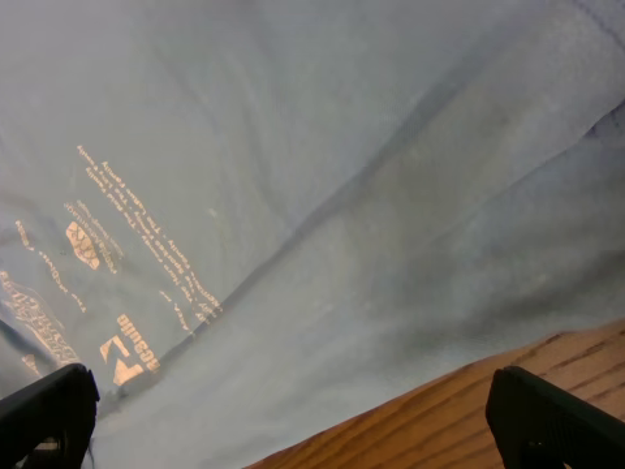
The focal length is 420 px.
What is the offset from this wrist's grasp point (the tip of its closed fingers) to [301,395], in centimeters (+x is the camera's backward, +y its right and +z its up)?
(-16.1, -0.2, -6.3)

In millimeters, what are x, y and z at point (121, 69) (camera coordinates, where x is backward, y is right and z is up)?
(-238, -111, 96)

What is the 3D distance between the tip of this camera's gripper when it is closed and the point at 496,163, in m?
0.124

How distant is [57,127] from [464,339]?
28.4 cm

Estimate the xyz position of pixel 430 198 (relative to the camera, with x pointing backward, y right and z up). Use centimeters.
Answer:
(-18.5, 5.1, 1.5)

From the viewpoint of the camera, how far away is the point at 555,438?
75 mm

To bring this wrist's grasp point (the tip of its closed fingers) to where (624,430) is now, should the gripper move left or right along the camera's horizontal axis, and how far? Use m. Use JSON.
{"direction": "right", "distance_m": 0.053}

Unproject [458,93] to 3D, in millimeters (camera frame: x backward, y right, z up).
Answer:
(-167, 57, 55)

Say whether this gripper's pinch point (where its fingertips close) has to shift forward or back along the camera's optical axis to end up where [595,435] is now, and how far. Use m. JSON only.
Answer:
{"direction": "back", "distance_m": 0.029}

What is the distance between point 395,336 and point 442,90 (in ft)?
0.387

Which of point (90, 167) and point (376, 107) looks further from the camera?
point (90, 167)

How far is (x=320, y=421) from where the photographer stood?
0.840 feet

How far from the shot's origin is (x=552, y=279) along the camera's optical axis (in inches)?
6.86

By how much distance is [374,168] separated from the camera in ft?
0.629

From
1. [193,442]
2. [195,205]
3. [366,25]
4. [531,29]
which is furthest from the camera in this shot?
[193,442]

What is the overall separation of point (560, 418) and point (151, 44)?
239 mm

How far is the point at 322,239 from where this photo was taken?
21.5 cm

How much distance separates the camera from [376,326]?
21.7 cm

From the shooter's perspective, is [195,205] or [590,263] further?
[195,205]

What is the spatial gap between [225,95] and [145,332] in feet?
0.623

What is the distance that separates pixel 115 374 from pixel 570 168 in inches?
13.74

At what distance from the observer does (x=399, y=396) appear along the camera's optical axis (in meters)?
0.226

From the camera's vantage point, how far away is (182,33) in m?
0.213

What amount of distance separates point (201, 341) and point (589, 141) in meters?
0.241

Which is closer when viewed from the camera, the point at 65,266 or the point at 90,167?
the point at 90,167

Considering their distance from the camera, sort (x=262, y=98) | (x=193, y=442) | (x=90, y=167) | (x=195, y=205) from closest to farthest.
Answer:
(x=262, y=98)
(x=195, y=205)
(x=90, y=167)
(x=193, y=442)

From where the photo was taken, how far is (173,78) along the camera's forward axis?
0.735 feet
